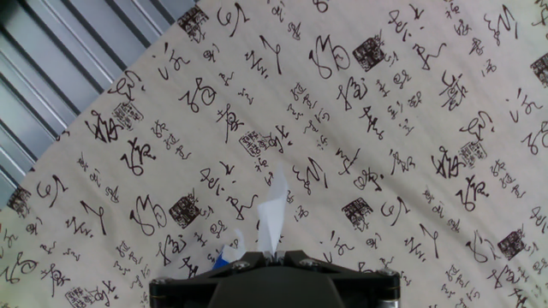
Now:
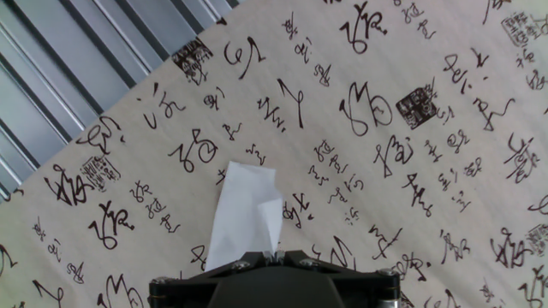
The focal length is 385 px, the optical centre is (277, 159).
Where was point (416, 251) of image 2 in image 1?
[371, 166]
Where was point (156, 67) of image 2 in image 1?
[165, 30]
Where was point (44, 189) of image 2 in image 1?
[85, 130]
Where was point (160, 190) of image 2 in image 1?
[174, 127]
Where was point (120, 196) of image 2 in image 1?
[143, 133]
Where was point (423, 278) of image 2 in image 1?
[379, 188]
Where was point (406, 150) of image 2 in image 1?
[361, 88]
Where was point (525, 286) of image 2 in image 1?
[461, 192]
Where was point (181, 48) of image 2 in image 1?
[184, 14]
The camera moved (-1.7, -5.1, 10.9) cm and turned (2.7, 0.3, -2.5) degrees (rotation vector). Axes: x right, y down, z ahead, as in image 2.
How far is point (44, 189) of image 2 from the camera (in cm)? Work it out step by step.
Match in image 1: (85, 130)
Lens distortion: small
Without the rotation = (85, 130) rotated by (-2.7, -0.3, 2.5) degrees = (84, 140)
Shift in y = 140 - 189 = -49 px
Pixels from centre = 140 - 159 = -19 px
Depth = (focal length * move down - pixels from centre * move ahead) / shift = (385 * (-5.1) - (-19) * 10.9) / (-49) = (-1963.5 - (-207.1)) / (-49) = -1756.4 / (-49) = 35.8 cm
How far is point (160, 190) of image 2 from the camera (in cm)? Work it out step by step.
Match in image 1: (174, 127)
Lens distortion: small
Without the rotation = (174, 127) rotated by (-2.7, -0.3, 2.5) degrees = (173, 141)
Shift in y = 141 - 190 = -49 px
Pixels from centre = 141 - 159 = -18 px
Depth = (focal length * move down - pixels from centre * move ahead) / shift = (385 * (-5.1) - (-18) * 10.9) / (-49) = (-1963.5 - (-196.2)) / (-49) = -1767.3 / (-49) = 36.1 cm
